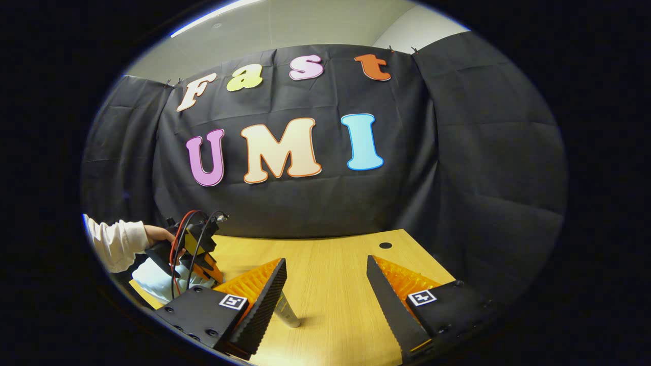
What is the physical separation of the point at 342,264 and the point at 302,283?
17.4 centimetres

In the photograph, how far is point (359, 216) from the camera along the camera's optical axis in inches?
29.71

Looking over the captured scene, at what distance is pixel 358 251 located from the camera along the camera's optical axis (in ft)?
2.035

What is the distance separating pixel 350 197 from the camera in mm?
739

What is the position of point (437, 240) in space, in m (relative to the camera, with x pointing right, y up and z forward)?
(0.639, -0.365, 0.712)

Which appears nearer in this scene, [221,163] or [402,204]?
[221,163]

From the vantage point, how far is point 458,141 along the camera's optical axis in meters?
0.580

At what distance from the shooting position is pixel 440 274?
353 mm

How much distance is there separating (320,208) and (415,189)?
0.500 meters

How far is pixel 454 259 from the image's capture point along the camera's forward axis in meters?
0.577

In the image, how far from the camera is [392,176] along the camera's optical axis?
73.2 centimetres

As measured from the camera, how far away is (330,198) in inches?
29.01

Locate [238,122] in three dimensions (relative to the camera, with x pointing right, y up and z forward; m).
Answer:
(-0.442, 0.354, 0.693)

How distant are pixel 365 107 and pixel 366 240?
73.8 cm

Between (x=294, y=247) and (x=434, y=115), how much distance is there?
1076 millimetres

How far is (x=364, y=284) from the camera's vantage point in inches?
16.17

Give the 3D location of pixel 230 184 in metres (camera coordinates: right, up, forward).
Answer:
(-0.461, -0.005, 0.700)

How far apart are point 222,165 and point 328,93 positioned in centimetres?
66.4

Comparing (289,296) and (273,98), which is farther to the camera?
(273,98)

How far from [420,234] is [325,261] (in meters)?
0.579

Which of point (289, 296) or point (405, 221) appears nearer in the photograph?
point (289, 296)
